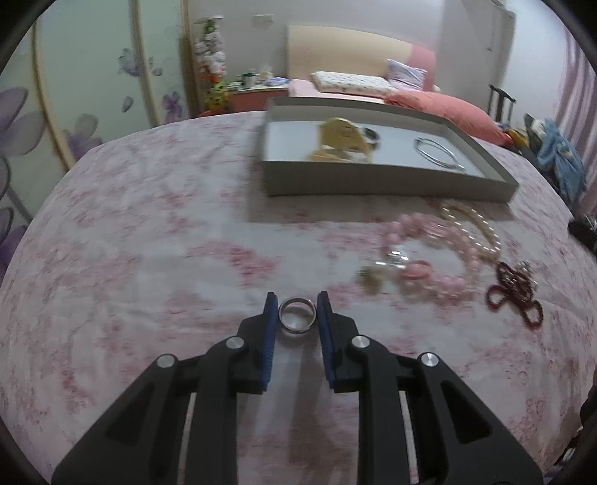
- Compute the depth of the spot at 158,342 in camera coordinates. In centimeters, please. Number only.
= 11.0
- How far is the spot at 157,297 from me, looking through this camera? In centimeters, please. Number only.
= 12.8
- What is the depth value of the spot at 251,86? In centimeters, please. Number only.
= 150.6
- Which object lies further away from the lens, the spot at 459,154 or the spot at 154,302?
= spot at 459,154
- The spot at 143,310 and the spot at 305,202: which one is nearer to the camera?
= spot at 143,310
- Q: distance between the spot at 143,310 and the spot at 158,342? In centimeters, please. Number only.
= 2.7
